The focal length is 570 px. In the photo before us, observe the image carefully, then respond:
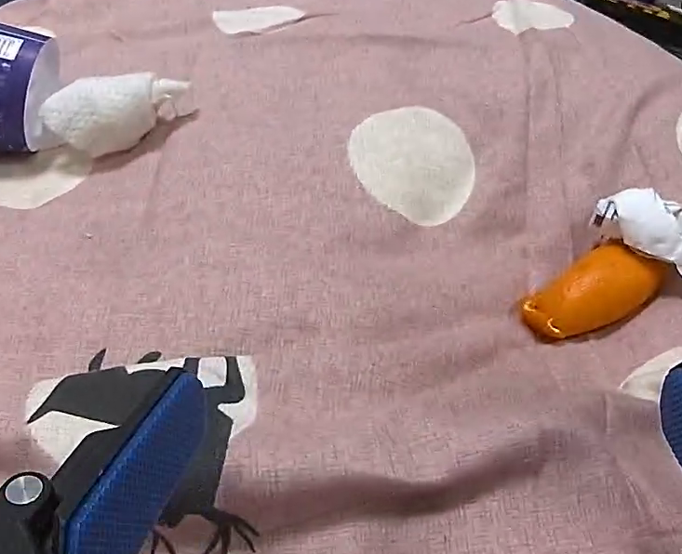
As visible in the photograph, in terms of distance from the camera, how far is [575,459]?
0.489ft

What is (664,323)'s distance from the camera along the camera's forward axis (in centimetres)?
22.9

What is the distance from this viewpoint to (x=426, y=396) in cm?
17.0

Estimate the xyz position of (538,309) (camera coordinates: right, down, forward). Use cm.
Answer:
(8.8, 1.6, 24.6)

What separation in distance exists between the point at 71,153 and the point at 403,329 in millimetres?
197

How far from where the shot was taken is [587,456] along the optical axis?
0.149m

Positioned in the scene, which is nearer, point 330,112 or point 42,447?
point 42,447

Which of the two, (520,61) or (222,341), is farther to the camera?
(520,61)

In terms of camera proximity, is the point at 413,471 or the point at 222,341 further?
the point at 222,341

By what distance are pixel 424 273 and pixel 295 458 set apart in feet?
0.394

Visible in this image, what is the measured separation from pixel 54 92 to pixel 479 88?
0.778ft

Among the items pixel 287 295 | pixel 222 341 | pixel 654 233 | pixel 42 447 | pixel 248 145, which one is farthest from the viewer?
pixel 248 145

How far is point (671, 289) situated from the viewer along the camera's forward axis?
0.799ft

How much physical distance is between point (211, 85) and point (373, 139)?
10.2cm

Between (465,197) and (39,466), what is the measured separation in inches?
8.80

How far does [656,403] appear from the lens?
0.176 metres

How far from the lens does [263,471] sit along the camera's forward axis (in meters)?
0.136

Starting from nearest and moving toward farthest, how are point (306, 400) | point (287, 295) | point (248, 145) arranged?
1. point (306, 400)
2. point (287, 295)
3. point (248, 145)

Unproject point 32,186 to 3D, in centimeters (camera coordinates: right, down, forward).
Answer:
(-15.8, -4.0, 25.7)

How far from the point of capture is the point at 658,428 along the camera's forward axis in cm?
16.6

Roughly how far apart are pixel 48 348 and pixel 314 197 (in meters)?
0.130

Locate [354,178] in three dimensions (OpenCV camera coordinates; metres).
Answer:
(0.006, -0.045, 0.262)

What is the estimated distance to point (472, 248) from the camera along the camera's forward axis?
10.41 inches
